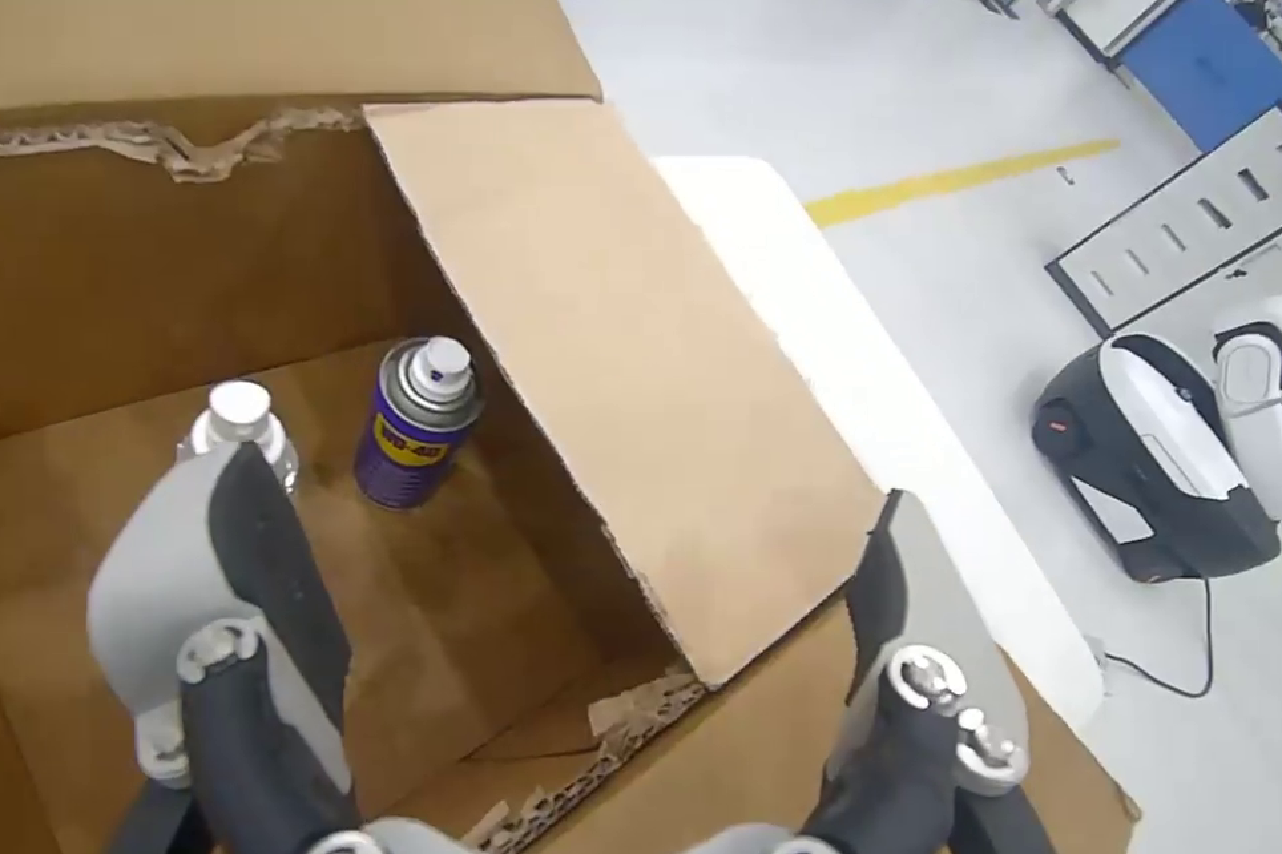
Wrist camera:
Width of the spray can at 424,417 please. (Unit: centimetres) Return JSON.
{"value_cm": 4.1}
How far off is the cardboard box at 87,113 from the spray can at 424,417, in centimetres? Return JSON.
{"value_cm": 14.4}
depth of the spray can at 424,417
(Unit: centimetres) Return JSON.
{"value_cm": 25.7}
